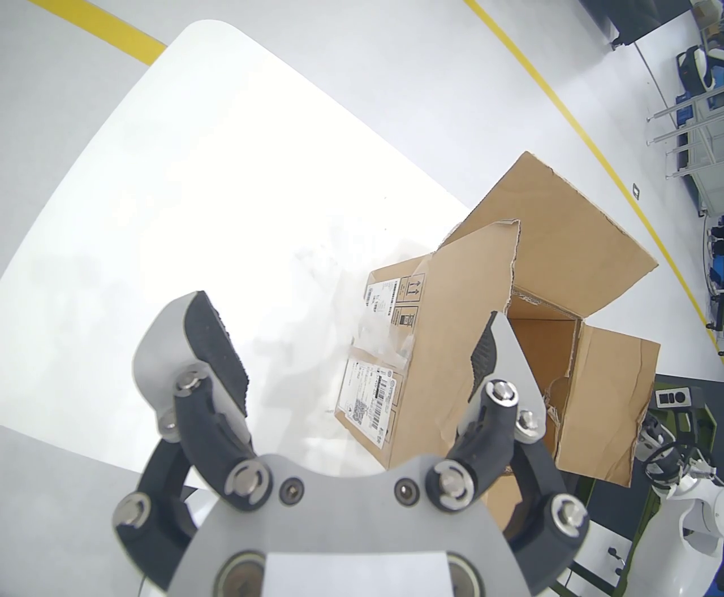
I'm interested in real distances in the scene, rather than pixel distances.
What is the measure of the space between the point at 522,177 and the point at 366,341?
0.855 ft

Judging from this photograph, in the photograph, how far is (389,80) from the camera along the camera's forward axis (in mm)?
1178

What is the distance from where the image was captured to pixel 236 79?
367mm

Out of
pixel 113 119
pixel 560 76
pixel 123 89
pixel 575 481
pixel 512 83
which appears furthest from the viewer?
pixel 560 76

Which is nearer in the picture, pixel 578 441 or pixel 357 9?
pixel 578 441

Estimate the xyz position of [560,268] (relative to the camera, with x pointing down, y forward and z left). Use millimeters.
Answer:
(-40, 336, -265)

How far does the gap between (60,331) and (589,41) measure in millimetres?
3569

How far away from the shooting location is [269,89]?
1.266 ft

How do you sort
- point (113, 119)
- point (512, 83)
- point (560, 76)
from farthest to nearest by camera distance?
point (560, 76) → point (512, 83) → point (113, 119)

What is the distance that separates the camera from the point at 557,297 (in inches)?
15.15

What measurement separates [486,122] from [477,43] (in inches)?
18.69

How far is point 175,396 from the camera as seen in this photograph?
0.08 m

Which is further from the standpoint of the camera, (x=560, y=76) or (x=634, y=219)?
(x=634, y=219)

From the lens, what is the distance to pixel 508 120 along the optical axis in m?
1.48

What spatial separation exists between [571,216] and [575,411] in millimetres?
309

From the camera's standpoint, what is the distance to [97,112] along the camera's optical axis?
2.455ft

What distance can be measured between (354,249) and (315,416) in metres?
0.27

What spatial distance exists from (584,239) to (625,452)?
341 millimetres

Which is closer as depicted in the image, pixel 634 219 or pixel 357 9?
pixel 357 9

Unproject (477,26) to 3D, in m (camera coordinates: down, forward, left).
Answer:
(-1.555, 1.410, -0.707)

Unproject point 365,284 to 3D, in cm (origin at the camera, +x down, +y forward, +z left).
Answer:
(-2.6, 44.2, -2.0)

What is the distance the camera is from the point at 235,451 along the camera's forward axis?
2.72 inches

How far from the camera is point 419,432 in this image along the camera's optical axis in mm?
227
